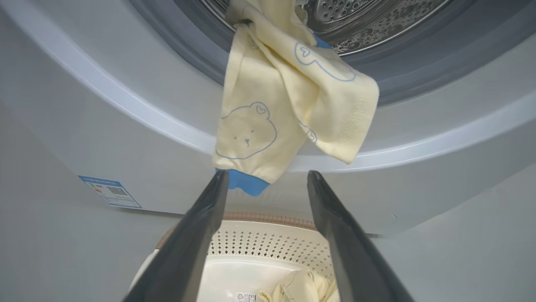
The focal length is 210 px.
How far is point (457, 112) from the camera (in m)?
0.194
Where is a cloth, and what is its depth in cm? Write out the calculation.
Pixel: (300, 97)
Opposite edges: (224, 86), (377, 101)
Span in pixels = √((377 - 224)² + (101 - 86)²) = 154 px
Real span ≈ 11.8 cm
Distance from the camera = focal length × real span / span in pixels = 210 × 11.8 / 154 = 16.1 cm
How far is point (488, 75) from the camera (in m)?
0.165
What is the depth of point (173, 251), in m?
0.062
